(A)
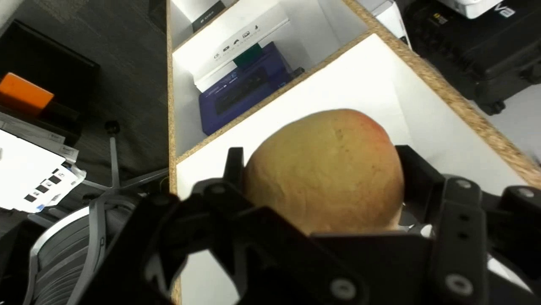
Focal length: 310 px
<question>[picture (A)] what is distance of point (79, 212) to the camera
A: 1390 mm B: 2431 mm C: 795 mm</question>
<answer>A</answer>
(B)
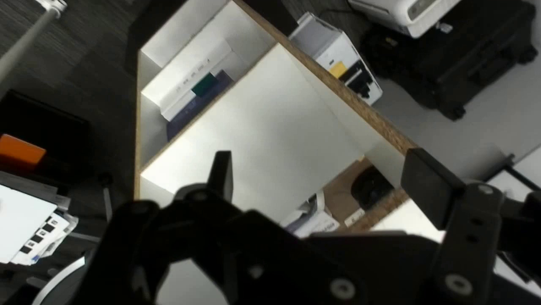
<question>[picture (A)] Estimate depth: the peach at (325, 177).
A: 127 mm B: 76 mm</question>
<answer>A</answer>
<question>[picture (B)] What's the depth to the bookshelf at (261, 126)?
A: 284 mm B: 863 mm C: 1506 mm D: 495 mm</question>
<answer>D</answer>
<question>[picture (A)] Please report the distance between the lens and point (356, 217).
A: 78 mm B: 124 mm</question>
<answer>B</answer>
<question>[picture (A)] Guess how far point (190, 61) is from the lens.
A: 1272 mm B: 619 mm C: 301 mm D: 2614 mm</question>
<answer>B</answer>
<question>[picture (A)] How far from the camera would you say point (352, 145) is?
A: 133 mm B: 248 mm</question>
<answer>A</answer>
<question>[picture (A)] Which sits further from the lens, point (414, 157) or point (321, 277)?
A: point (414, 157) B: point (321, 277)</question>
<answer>A</answer>
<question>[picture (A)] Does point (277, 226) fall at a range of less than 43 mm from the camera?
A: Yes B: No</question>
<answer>B</answer>
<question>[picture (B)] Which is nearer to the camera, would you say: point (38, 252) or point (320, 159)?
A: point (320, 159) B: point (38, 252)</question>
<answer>A</answer>
